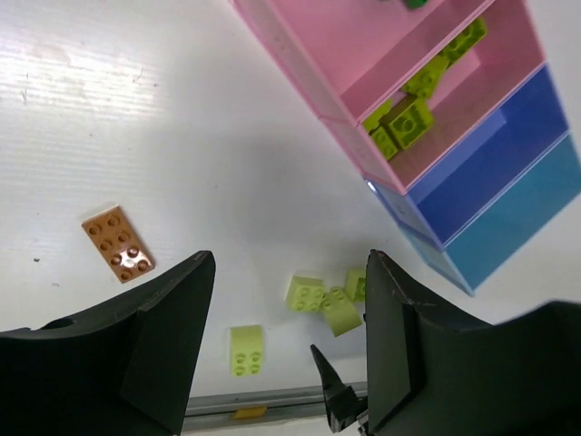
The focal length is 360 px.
(1) Which one is more distant from the lens: the spot at [258, 70] or the spot at [434, 408]?
Solution: The spot at [258, 70].
(2) Which one is more distant from the lens: the spot at [519, 312] or the spot at [208, 159]?
Solution: The spot at [519, 312].
(3) Which one is more distant from the lens: the spot at [73, 408] or the spot at [166, 289]?
Solution: The spot at [166, 289].
